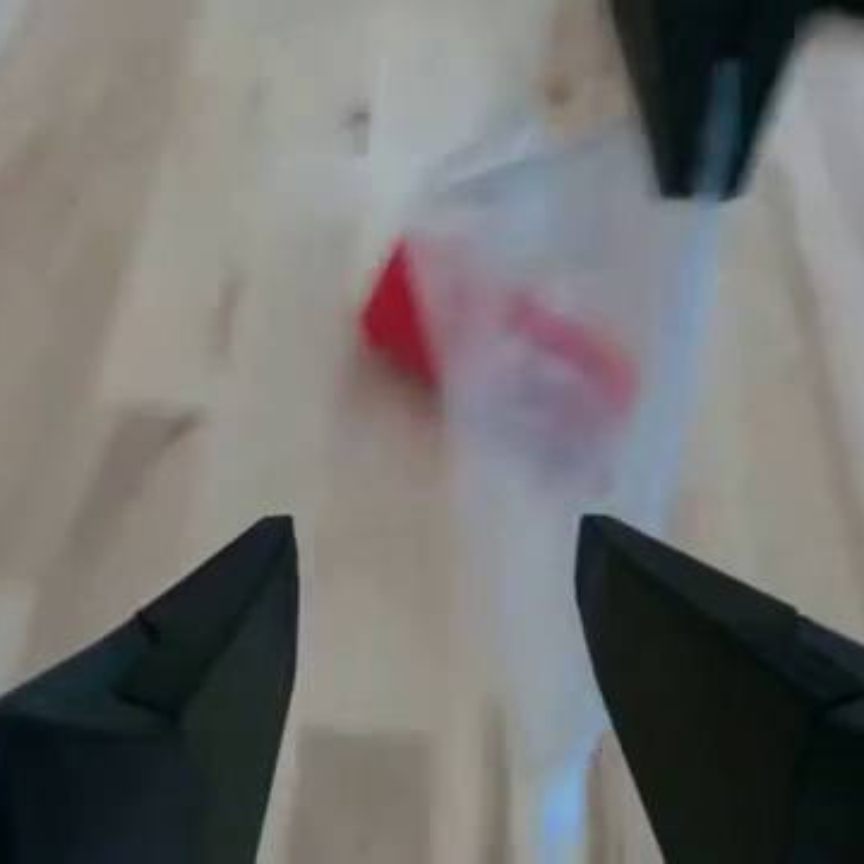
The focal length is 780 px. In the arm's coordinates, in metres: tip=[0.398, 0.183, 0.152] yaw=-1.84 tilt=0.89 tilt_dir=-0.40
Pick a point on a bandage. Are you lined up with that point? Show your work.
Bandage: at (402, 313)
Where the gripper would land if lowered straight down: (320, 735)
Gap right in the image ≈ 0.024 m
Gap up in the image ≈ 0.149 m
Image right, in the arm's axes = (cos(yaw), sin(yaw)) = (cos(-1.84), sin(-1.84)) = (-0.266, -0.964)
Image up, in the arm's axes = (-sin(yaw), cos(yaw)) = (0.964, -0.266)
Move = gap right · image right + gap up · image up = 0.024 · (-0.266, -0.964) + 0.149 · (0.964, -0.266) = (0.137, -0.063) m
New position = tip + move = (0.398, 0.183) + (0.137, -0.063) = (0.535, 0.120) m
Length of the move = √(0.137² + (-0.063)²) = 0.151 m
Lined up (within 0.02 m)? 0.151 ≥ 0.02, so no
